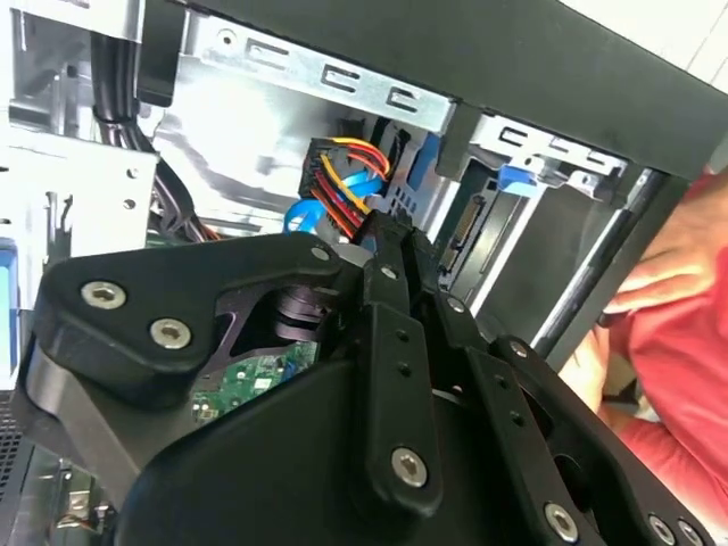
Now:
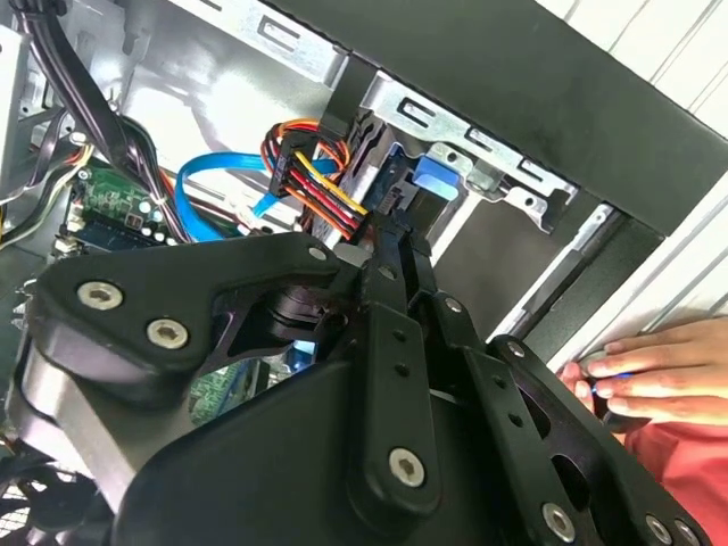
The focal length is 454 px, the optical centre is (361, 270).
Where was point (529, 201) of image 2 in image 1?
[585, 180]
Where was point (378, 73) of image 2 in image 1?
[483, 112]
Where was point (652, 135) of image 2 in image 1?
[685, 110]
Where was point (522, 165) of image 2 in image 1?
[590, 156]
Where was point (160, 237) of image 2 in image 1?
hidden
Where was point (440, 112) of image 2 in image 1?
[532, 131]
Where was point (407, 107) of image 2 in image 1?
[506, 134]
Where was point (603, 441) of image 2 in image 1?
on the gripper
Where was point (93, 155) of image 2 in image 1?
hidden
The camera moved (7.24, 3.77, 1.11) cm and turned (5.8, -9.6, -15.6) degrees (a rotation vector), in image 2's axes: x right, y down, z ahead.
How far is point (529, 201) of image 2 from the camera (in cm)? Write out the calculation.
Same point in image 1: (585, 180)
Lens distortion: small
Corrected for the turn = (585, 180) rotated by (-5.8, 9.6, 15.6) degrees = (698, 300)
Shift in x = 698 - 529 = 169 px
Pixels from centre = 698 - 361 = 337 px
Depth = (focal length · move right - pixels from centre · move ahead) / shift = (454 · 7.24 - 337 · 1.11) / 169 = (3286.96 - 374.07) / 169 = 2912.89 / 169 = 17.2 cm
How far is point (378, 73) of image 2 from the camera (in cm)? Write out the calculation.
Same point in image 1: (483, 112)
Lens distortion: small
Corrected for the turn = (483, 112) rotated by (-5.8, 9.6, 15.6) degrees = (598, 203)
Shift in x = 598 - 378 = 220 px
Pixels from centre = 598 - 361 = 237 px
Depth = (focal length · move right - pixels from centre · move ahead) / shift = (454 · 7.24 - 237 · 1.11) / 220 = (3286.96 - 263.07) / 220 = 3023.89 / 220 = 13.7 cm
